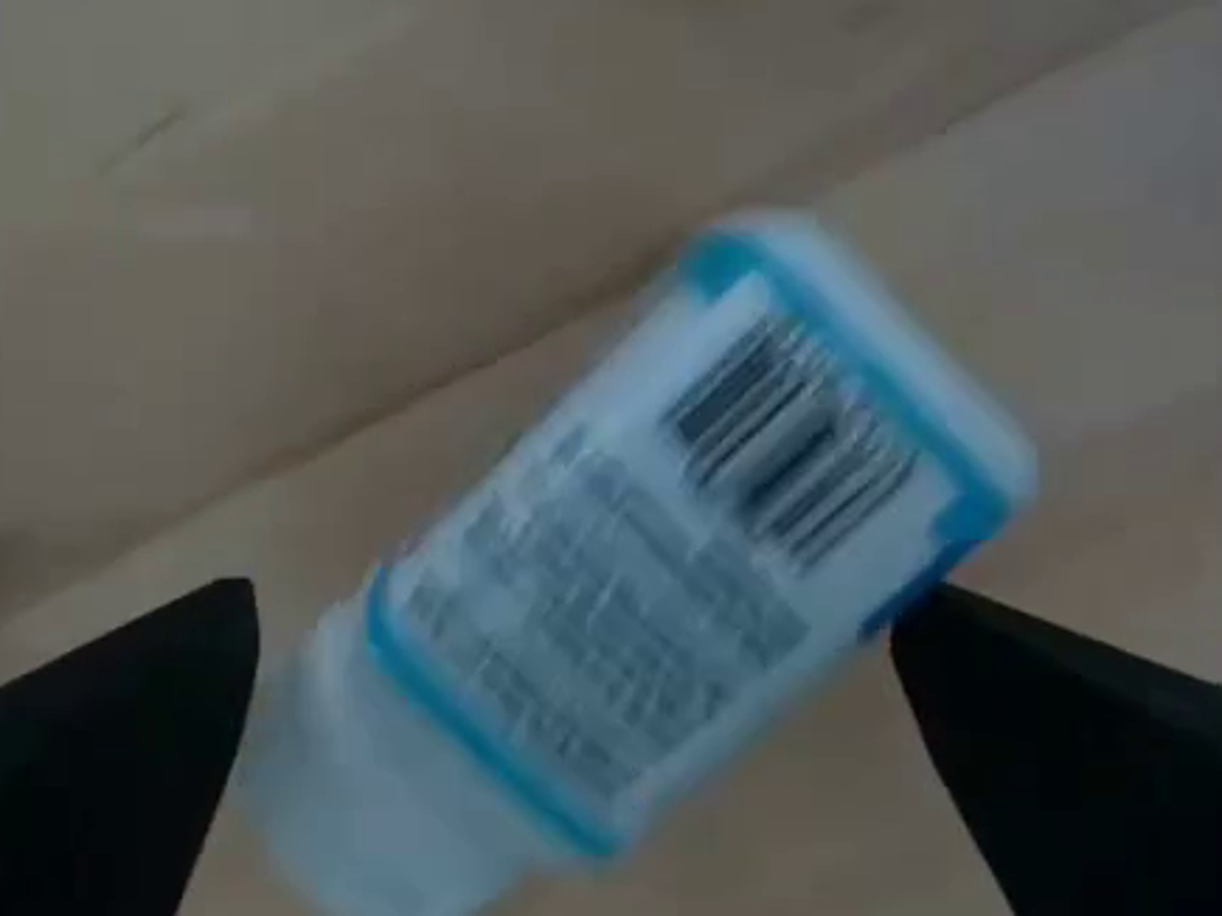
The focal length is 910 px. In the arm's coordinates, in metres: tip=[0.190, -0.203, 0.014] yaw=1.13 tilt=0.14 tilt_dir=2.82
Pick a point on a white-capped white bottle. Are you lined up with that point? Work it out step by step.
White-capped white bottle: pixel (773, 465)
Going straight down, the gripper lands at: (574, 556)
Gap right in the picture ≈ 0.014 m
Gap up in the picture ≈ 0.025 m
Picture right, in the arm's axes = (cos(yaw), sin(yaw)) = (cos(1.13), sin(1.13)) = (0.427, 0.904)
Picture up, in the arm's axes = (-sin(yaw), cos(yaw)) = (-0.904, 0.427)
Move = gap right × picture right + gap up × picture up = 0.014 × (0.427, 0.904) + 0.025 × (-0.904, 0.427) = (-0.017, 0.023) m
New position = tip + move = (0.190, -0.203) + (-0.017, 0.023) = (0.173, -0.180) m
Distance to move = √((-0.017)² + 0.023²) = 0.029 m
Lined up (within 0.02 m)? 0.029 ≥ 0.02, so no
